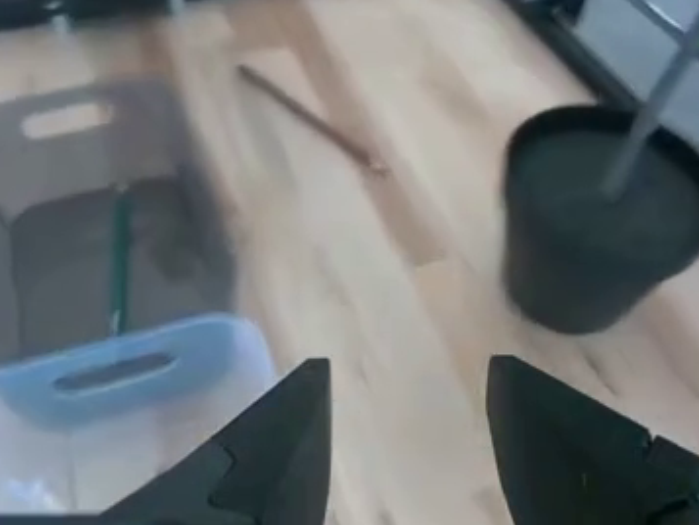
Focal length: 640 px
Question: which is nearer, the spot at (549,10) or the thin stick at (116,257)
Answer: the thin stick at (116,257)

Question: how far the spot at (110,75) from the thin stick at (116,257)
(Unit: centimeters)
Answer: 21.2cm

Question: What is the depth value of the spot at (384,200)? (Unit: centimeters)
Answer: 46.6cm

